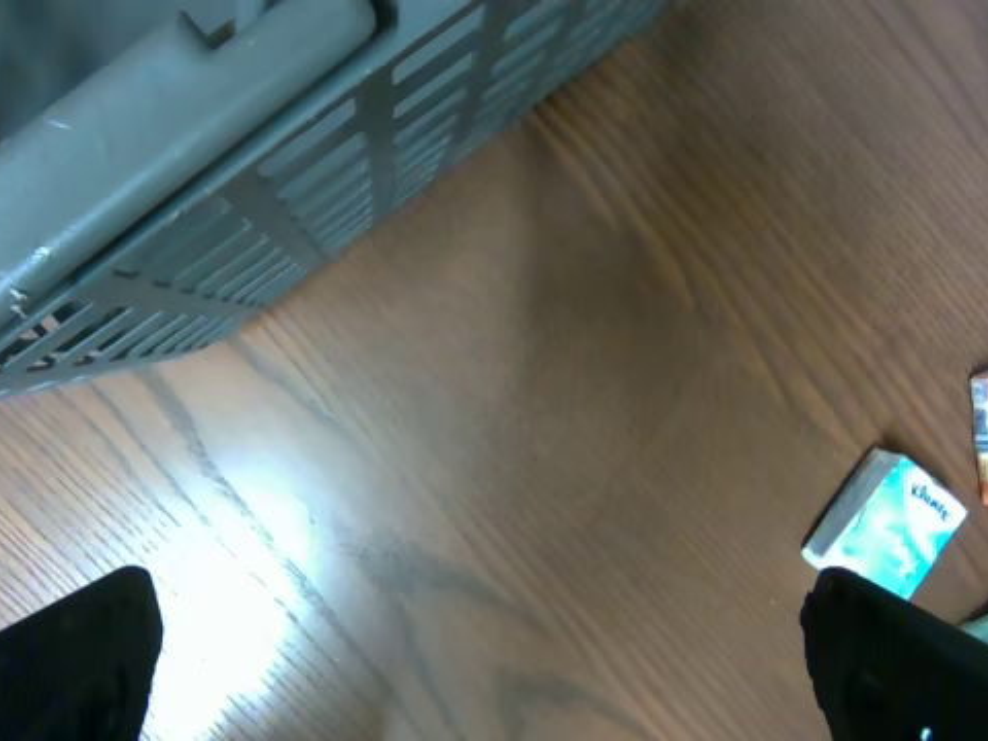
My fingers vs the small Kleenex pack: how far apart, left to right?
Answer:
0.219 meters right
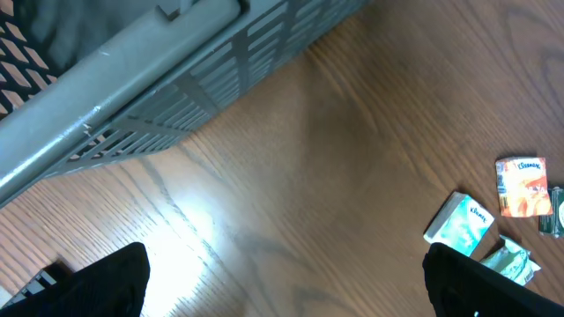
My fingers vs the snack bag at (522, 171): how far apart, left to right?
Answer:
0.298 meters right
